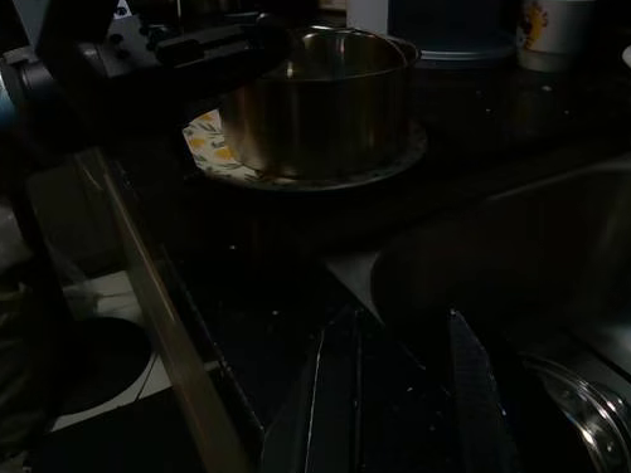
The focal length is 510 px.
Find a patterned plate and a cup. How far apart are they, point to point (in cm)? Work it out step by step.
Patterned plate: pixel (216, 159), depth ≈ 35.7 cm
Cup: pixel (554, 20), depth ≈ 58.7 cm
Offset in the image plane ≈ 38.7 cm
Depth offset = 58.7 - 35.7 = 23.0 cm
Distance = √(offset in the image plane² + depth offset²) = √(38.7² + 23.0²) = 45.0 cm
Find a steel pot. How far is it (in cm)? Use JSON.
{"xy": [328, 116], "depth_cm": 31.7}
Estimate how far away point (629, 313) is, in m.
0.515
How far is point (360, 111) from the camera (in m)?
0.324
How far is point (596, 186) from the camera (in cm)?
47.3
